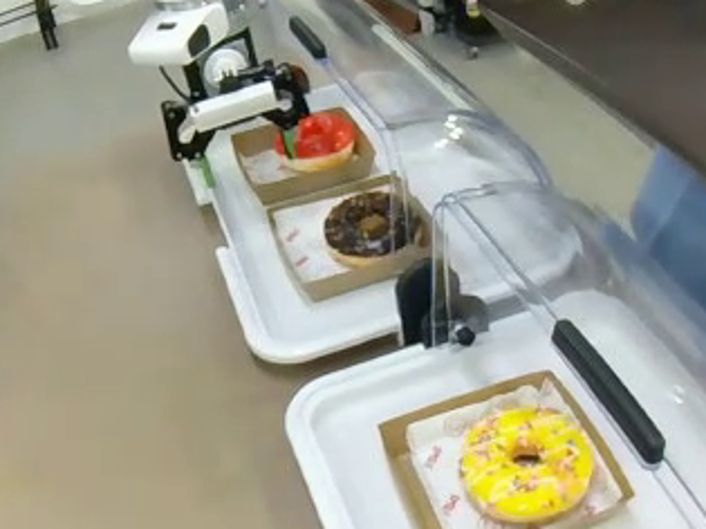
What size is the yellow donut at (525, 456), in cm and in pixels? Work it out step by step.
Real size ≈ 9.3 cm
Edges: (460, 466), (592, 466)
Size in pixels = 592 - 460 = 132 px
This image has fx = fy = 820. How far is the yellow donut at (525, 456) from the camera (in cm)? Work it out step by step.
Distance from the camera = focal length × real size / size in pixels = 820 × 9.3 / 132 = 57.8 cm
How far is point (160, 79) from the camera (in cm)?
315.9
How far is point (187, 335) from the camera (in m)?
0.750
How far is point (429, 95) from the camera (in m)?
0.636
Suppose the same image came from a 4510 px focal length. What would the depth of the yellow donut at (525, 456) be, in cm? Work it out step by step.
Distance from the camera = focal length × real size / size in pixels = 4510 × 9.3 / 132 = 317.8 cm
